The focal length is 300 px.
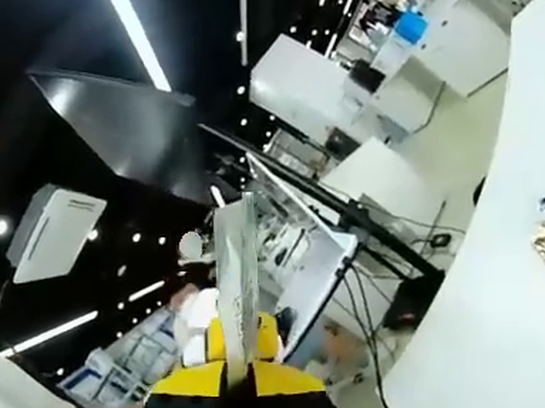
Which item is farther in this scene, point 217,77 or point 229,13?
point 217,77

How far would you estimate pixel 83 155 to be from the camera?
7.907ft

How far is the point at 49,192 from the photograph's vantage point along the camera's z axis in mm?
1886

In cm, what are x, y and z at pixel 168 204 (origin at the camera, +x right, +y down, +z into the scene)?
(-164.4, -1.6, 459.4)

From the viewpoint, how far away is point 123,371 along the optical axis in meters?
4.164

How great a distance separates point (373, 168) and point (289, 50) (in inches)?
135.37

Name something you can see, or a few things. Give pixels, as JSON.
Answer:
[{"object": "white table", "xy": [518, 380]}]

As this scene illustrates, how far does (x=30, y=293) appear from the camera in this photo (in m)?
2.499

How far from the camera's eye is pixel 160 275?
479.6 centimetres

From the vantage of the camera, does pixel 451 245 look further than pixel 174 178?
Yes

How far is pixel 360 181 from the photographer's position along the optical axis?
193.8 cm

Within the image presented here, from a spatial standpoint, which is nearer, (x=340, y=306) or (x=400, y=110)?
(x=340, y=306)

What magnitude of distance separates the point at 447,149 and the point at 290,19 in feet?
12.059

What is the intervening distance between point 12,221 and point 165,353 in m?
3.840

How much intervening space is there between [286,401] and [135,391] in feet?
18.259

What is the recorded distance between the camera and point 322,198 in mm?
701

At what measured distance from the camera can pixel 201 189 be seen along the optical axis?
805mm

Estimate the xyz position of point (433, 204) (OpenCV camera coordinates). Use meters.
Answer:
(1.184, -0.023, 1.990)
